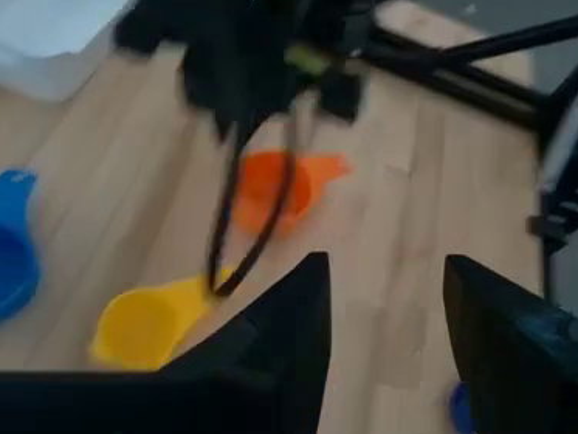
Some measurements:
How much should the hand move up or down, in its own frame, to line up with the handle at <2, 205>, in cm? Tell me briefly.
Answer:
Move 9.8 centimetres down.
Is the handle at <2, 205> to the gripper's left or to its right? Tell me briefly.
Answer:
Left, as far as I can tell.
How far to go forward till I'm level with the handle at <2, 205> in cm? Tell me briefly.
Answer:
Approx. 29.7 centimetres.
